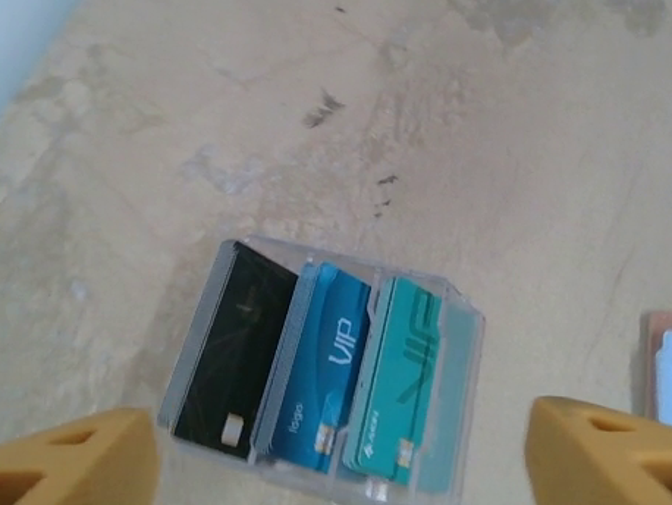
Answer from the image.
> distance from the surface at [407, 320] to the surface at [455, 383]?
3.8 cm
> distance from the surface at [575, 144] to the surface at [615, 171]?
2.8 cm
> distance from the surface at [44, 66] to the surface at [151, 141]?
15.0 cm
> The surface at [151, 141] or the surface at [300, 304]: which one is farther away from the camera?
The surface at [151, 141]
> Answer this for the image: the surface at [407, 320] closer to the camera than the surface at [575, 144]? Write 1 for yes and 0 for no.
1
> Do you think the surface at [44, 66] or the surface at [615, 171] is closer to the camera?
The surface at [615, 171]
